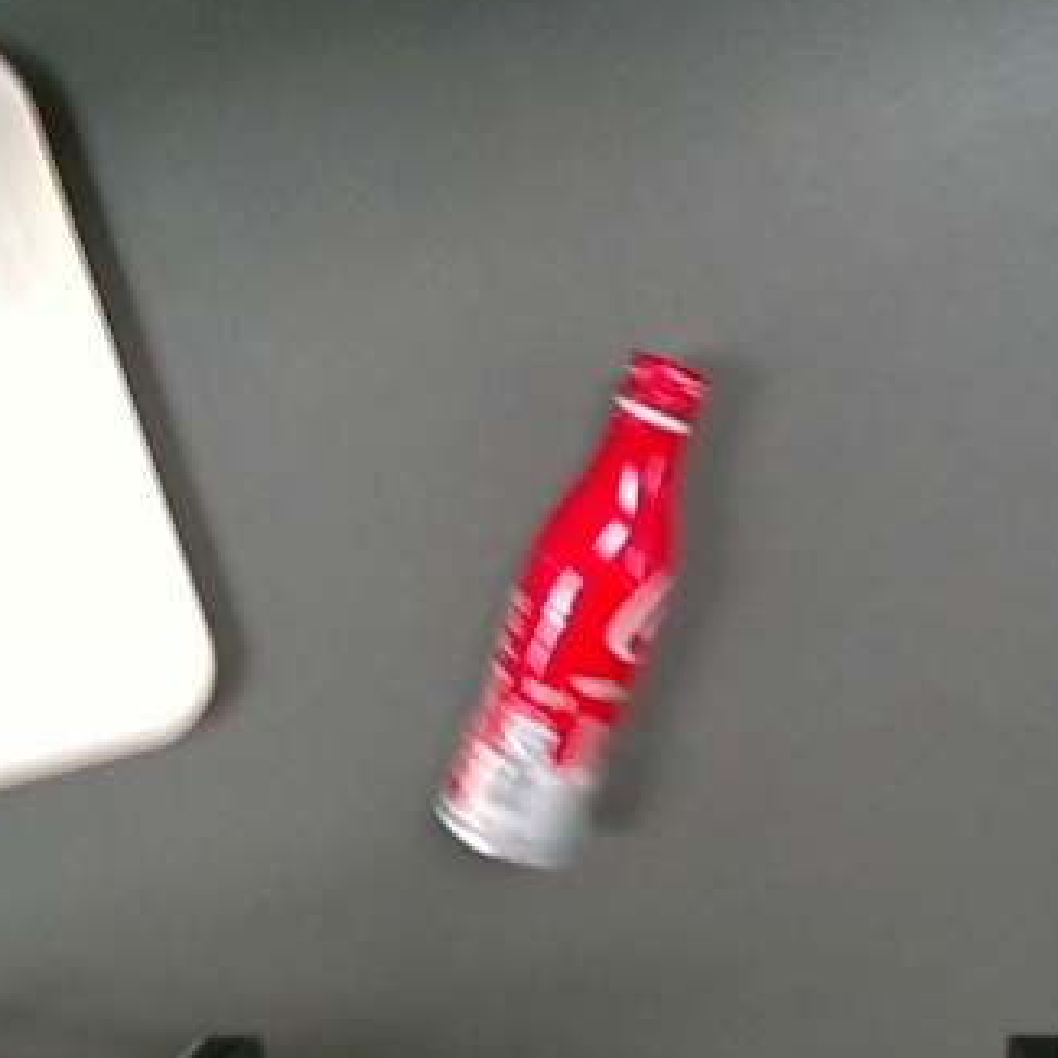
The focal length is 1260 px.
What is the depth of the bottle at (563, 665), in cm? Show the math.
Physical span ≈ 18.4 cm
Endpoints: (497, 858), (668, 362)
Apparent span = sqrt((668 - 497)^2 + (858 - 362)^2) = 525 px
Depth = focal length * physical span / apparent span = 1260 * 18.4 / 525 = 44.2 cm
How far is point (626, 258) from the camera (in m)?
0.456
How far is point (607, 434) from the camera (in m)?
0.439
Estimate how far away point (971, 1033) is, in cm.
50.7
